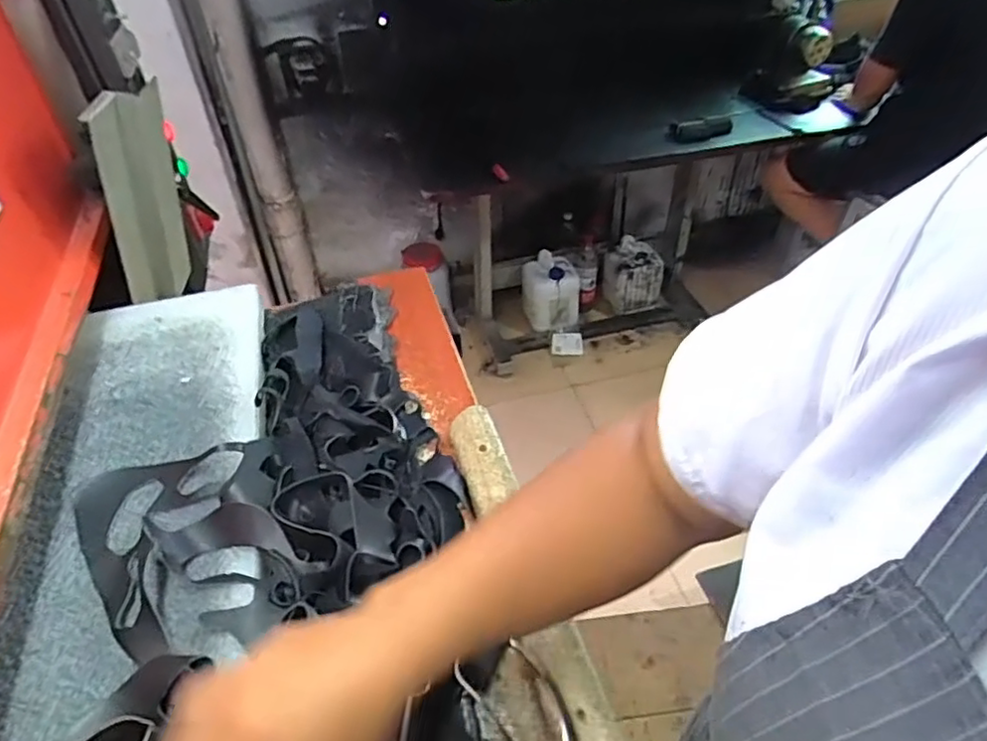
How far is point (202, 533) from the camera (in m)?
0.525
